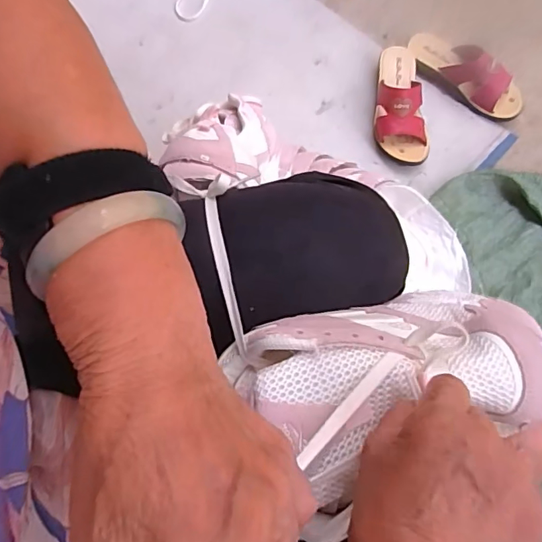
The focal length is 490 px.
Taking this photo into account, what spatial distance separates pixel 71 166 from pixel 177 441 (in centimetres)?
11.0

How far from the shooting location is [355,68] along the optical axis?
88.2 centimetres

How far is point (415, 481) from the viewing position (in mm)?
217

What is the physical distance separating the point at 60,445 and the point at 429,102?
2.682ft

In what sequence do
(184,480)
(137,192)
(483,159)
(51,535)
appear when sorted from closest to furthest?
(184,480), (137,192), (51,535), (483,159)

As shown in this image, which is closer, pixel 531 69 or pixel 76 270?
pixel 76 270

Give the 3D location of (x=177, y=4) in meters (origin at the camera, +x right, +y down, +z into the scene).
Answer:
(-0.191, -0.543, 0.945)

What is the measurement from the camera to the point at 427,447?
0.22 meters

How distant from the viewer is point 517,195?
30.89 inches

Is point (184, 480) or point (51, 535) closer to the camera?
point (184, 480)

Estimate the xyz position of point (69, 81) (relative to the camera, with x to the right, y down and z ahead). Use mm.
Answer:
(-83, -79, 196)

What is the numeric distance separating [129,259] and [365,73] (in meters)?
0.81

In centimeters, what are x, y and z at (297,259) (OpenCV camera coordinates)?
(1.7, -0.9, 32.2)

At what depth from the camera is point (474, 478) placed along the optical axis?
21.3 centimetres

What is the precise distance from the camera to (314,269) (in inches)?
12.63

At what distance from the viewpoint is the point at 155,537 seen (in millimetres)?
163

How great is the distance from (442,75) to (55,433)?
837 millimetres

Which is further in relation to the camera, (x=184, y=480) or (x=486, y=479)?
(x=486, y=479)

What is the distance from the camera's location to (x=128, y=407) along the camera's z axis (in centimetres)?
17.4

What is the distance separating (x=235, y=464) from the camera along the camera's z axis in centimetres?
18.0

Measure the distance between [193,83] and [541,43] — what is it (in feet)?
2.24

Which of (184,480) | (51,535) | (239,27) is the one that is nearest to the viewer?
(184,480)

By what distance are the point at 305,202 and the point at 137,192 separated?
0.17 metres
